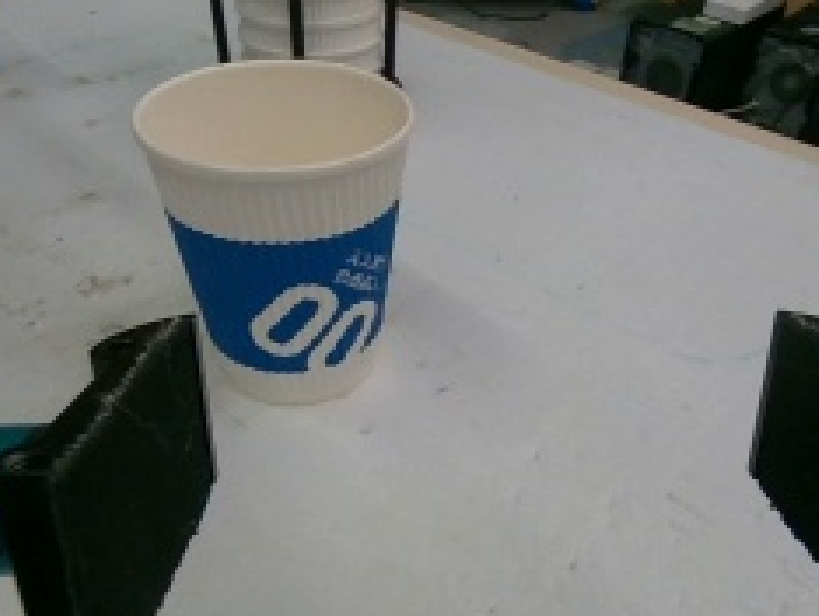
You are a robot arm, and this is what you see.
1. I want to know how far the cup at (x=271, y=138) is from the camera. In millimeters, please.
It's about 251 mm away.
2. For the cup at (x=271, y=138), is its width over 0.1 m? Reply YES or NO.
NO
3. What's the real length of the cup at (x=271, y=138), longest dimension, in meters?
It's about 0.109 m long.
